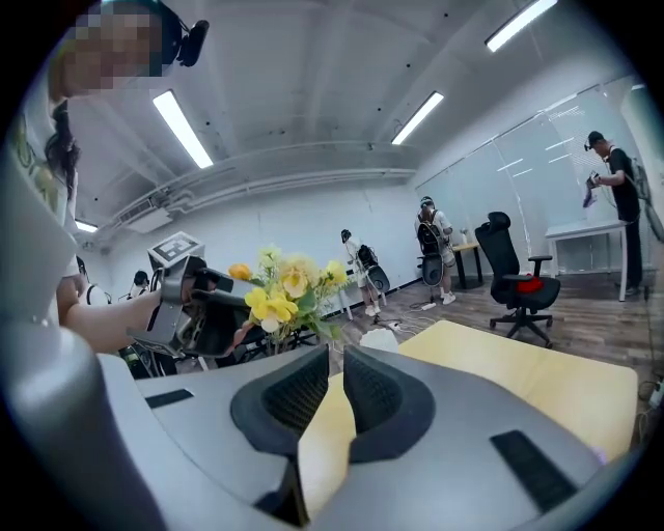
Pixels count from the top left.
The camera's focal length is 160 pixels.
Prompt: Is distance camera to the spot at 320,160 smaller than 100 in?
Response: No.

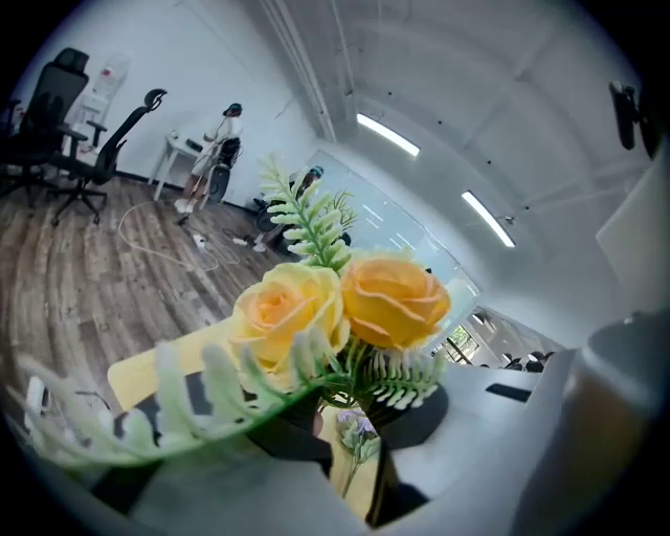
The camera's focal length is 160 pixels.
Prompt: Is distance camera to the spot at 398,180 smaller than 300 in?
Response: Yes.

